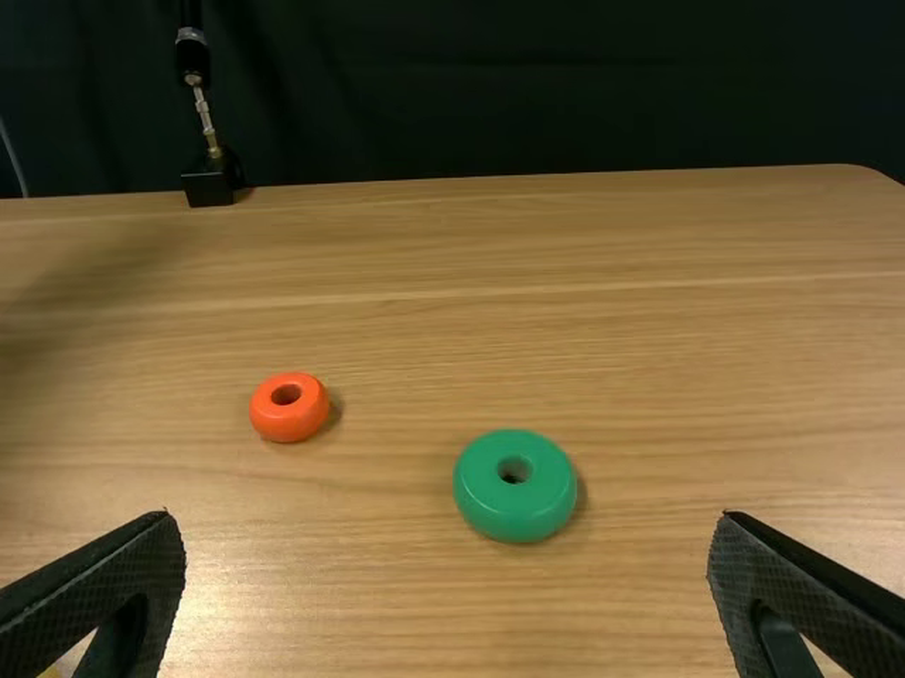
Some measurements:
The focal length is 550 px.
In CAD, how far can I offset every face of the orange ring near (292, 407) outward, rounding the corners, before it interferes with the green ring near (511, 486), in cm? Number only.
8.2

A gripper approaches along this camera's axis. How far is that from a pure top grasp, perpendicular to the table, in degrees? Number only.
53

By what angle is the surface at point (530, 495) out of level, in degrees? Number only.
2

